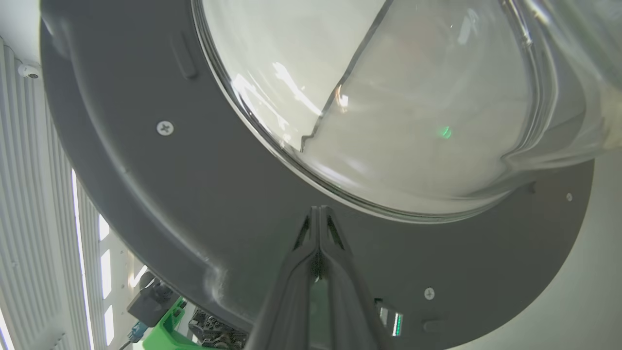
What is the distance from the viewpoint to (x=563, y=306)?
411mm

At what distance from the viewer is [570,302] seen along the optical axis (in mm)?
407
